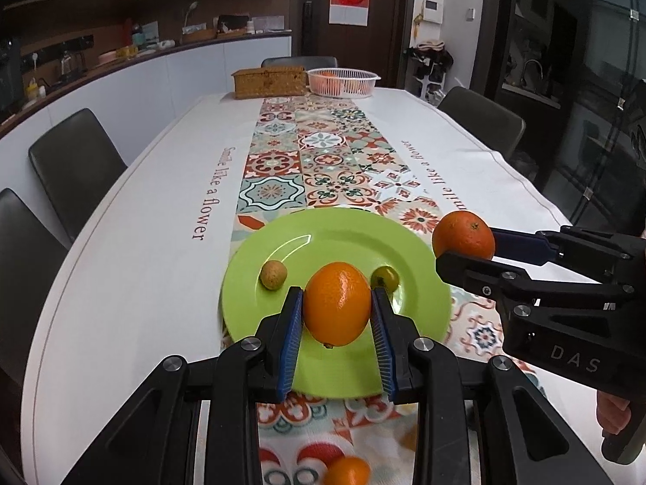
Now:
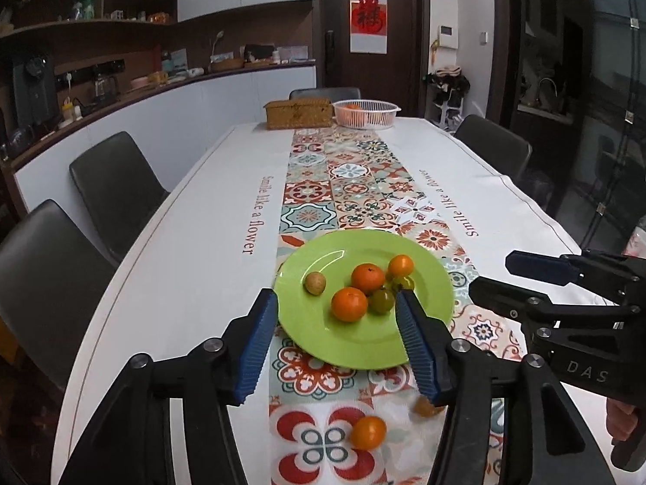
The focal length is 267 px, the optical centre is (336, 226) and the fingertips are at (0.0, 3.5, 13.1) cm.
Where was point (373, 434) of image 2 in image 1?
[355, 479]
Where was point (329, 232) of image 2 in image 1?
[295, 211]
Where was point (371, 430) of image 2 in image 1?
[352, 474]
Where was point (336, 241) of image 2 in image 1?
[303, 223]
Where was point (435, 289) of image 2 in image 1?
[427, 285]
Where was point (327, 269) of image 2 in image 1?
[290, 258]
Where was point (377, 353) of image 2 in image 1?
[357, 373]
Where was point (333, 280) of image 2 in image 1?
[297, 272]
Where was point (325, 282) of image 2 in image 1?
[285, 274]
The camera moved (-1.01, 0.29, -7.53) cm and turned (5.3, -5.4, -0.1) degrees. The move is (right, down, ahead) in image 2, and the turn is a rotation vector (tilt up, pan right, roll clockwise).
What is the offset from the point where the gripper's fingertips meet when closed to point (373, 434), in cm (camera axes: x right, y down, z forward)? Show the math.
In image 1: (355, 479)
Lens distortion: too large to triangulate
Depth ~ 17.0 cm
Right of the camera ~ 3.1 cm
Down from the camera ~ 17.2 cm
Offset = (right, down, depth) - fingertips = (3.1, 17.2, 17.0) - (0.0, 3.5, 13.1) = (3.1, 13.7, 3.9) cm
Between the fingers? no
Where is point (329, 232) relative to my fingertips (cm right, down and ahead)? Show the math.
In image 1: (295, 211)
Lens distortion: small
With the camera's turn undone = (295, 211) rotated by (-5.3, 5.4, 0.1) degrees = (321, 236)
Disparity in x = 321 - 329 = -8 px, too small to triangulate
Depth ~ 39.8 cm
Right of the camera = (x - centre x) * depth / focal length = (329 - 336) * 39.8 / 267 = -1.0 cm
Down from the camera = (y - centre y) * depth / focal length = (232 - 226) * 39.8 / 267 = 0.9 cm
Offset = (right, down, depth) - fingertips = (-1.0, 0.9, 39.8) - (0.0, 3.5, 13.1) = (-1.0, -2.6, 26.7) cm
Between the fingers? no
